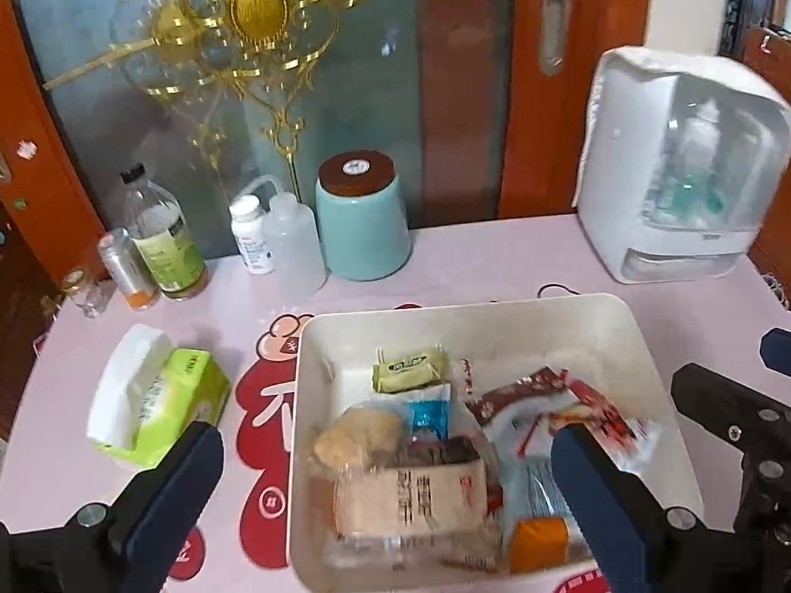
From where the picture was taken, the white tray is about 0.389m away.
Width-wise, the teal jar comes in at 0.105m.
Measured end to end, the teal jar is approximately 0.161m.
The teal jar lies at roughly 0.464m from the camera.
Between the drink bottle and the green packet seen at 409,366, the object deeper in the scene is the drink bottle.
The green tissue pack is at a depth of 0.355m.
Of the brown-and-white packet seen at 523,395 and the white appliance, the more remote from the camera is the white appliance.
